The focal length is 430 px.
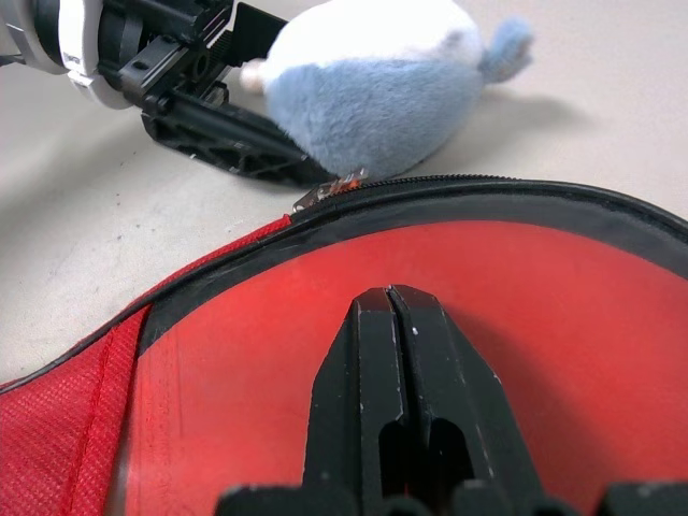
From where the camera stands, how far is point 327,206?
0.13 metres

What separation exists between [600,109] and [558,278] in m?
0.12

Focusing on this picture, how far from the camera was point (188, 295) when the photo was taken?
128mm

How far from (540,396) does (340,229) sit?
7.0 cm

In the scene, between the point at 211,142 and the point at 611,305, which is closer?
the point at 611,305

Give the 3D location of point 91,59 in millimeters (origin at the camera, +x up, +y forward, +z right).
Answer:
(79, 167, -99)

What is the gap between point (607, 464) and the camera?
0.08 metres

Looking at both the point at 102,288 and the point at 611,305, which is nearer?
the point at 611,305

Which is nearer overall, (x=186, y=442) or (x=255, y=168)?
(x=186, y=442)

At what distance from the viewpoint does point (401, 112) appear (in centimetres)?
14.2

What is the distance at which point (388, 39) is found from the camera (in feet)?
0.45

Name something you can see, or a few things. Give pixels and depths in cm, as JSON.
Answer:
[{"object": "paddle", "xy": [516, 313], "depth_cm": 10.4}]

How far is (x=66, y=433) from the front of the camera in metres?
0.10

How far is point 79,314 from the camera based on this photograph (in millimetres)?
168

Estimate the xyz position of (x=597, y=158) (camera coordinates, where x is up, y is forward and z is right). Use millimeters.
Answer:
(40, 166, 103)

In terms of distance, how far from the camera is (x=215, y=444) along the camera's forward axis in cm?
10.0

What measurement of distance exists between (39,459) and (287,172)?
0.12 metres

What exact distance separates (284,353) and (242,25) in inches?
6.25
